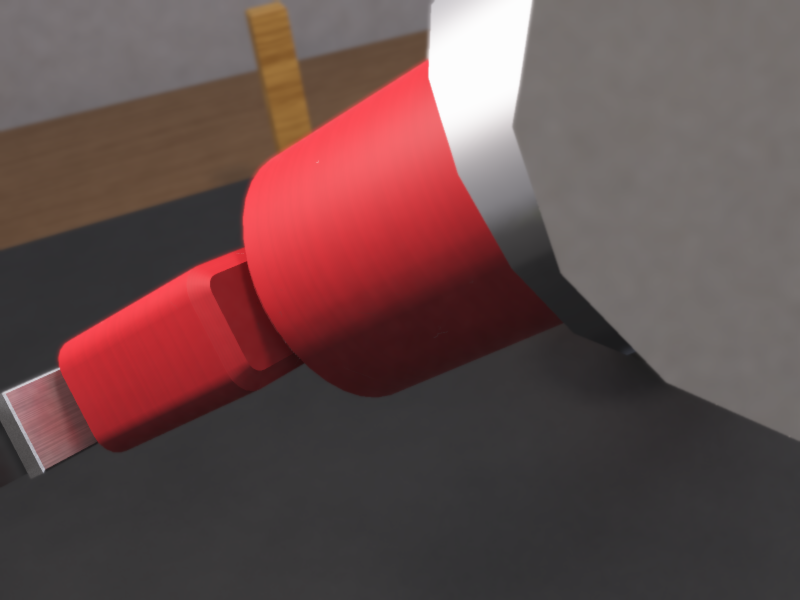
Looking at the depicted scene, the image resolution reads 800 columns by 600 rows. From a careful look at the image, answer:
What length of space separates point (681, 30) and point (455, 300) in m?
0.09

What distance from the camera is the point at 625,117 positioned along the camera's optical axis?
0.15 meters

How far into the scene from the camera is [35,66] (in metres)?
2.77

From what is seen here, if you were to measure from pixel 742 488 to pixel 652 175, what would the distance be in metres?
0.34

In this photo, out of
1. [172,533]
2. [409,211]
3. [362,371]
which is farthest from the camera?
[172,533]

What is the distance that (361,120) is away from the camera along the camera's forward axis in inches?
8.83

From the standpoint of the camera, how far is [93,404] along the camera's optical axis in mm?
251

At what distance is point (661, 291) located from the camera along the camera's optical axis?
162mm

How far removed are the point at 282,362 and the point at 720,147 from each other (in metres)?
0.12

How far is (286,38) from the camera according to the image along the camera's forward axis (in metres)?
1.90

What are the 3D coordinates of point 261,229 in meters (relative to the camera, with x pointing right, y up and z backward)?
(-0.029, 0.015, -0.233)

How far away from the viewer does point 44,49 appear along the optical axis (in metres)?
2.75

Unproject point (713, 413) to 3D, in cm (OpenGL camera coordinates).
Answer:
(14.3, -5.2, -50.3)

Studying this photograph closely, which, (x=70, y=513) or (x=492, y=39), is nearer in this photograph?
(x=492, y=39)

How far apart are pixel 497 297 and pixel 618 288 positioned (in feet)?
0.16

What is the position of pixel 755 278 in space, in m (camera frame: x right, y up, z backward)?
(0.050, 0.003, -0.157)

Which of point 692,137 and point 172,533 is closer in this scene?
point 692,137

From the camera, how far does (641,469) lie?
47.8cm

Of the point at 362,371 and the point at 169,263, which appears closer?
the point at 362,371

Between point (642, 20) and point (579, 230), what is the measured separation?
0.03 m

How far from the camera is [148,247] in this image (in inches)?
28.73

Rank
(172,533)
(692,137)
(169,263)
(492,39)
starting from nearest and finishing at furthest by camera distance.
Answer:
(692,137) → (492,39) → (172,533) → (169,263)

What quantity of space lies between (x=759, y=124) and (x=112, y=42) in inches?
111.38
